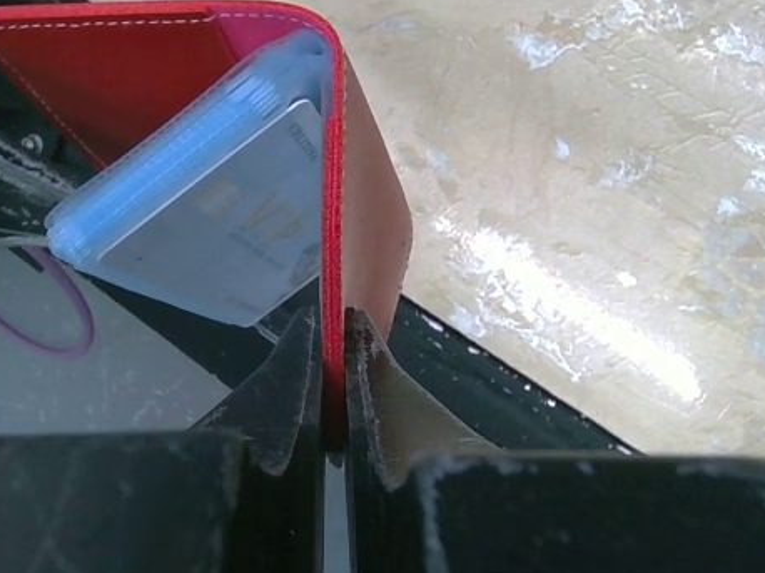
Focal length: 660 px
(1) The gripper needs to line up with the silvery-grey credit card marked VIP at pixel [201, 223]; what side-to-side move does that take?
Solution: Left by 27 mm.
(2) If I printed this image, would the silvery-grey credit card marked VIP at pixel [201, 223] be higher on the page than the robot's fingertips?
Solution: Yes.
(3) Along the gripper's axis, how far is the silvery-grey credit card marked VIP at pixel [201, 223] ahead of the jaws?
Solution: About 5 mm.
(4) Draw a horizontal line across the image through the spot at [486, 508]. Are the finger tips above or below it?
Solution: Above.
